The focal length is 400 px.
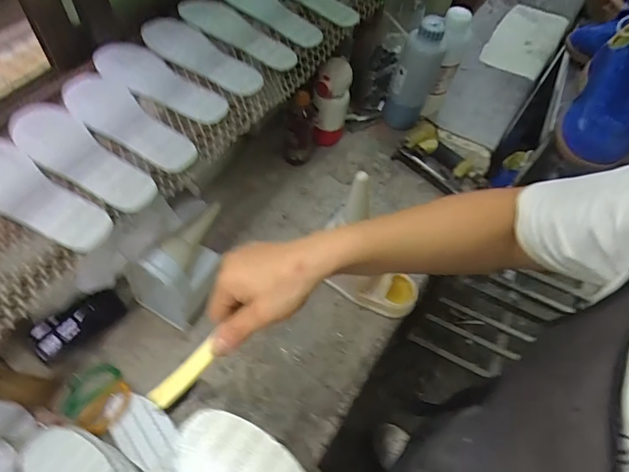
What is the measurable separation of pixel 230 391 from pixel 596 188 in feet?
1.900

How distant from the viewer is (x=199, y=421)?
34.0cm

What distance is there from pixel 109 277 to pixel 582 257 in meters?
0.669

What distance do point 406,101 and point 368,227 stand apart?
0.687 metres

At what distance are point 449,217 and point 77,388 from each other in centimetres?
63.9

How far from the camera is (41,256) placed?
1.377 ft

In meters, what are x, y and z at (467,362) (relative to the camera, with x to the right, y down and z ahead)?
(0.492, 0.410, 1.327)

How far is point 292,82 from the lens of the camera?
66.5cm

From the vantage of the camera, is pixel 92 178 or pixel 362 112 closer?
pixel 92 178

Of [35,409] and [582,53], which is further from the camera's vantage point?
[582,53]

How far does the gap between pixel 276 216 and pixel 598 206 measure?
23.95 inches

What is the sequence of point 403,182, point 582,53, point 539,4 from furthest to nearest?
1. point 539,4
2. point 403,182
3. point 582,53

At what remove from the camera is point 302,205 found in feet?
2.862

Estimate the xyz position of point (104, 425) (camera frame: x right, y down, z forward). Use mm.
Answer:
(-326, 293, 602)

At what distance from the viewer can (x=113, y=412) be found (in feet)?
2.006

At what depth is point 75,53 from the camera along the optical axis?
0.655 metres

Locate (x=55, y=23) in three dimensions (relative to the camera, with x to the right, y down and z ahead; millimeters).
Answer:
(-405, -331, 616)

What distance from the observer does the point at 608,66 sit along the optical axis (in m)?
0.601

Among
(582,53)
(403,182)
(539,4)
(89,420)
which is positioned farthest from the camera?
(539,4)

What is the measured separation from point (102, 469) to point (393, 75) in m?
0.909

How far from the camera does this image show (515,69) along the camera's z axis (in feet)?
3.976

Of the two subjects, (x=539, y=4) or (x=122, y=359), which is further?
(x=539, y=4)

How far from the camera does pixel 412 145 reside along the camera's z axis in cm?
96.1
